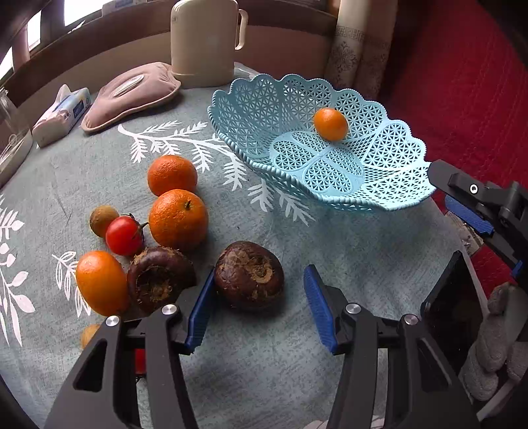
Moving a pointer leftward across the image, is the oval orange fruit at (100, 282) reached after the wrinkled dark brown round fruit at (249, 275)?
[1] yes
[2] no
[1]
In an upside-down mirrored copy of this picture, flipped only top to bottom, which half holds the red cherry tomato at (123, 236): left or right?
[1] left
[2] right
[1]
